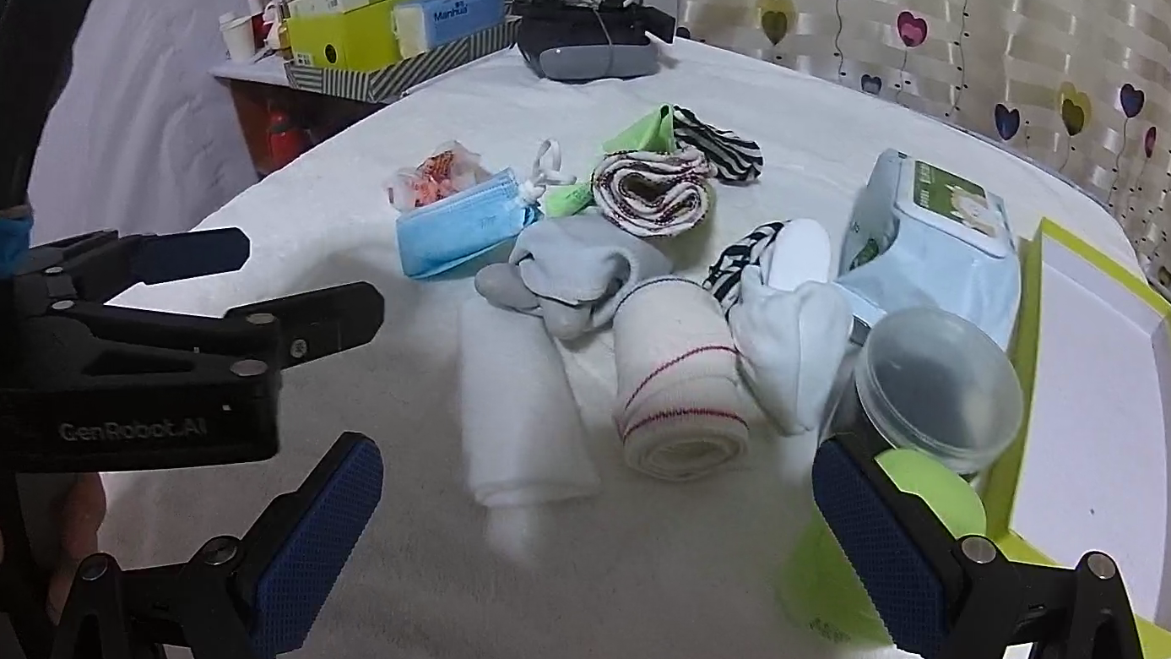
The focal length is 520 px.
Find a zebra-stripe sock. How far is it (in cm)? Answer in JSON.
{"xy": [724, 147], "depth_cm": 32.5}
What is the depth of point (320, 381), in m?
0.228
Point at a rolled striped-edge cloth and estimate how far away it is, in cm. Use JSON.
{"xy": [654, 183], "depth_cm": 22.9}
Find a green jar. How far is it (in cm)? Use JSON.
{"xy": [832, 578], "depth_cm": 12.0}
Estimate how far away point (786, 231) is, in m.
0.203
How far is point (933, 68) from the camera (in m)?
0.583
